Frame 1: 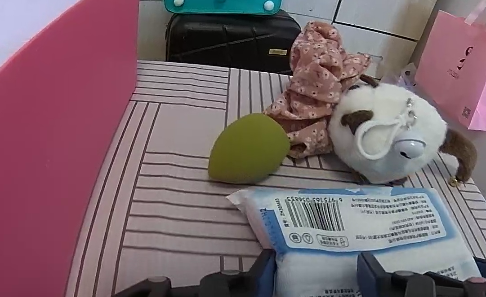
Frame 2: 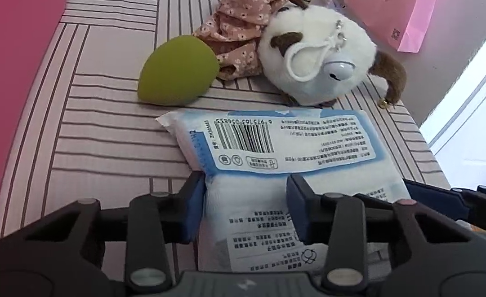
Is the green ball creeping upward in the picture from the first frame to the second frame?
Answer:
Yes
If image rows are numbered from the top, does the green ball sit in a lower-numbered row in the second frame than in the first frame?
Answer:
Yes
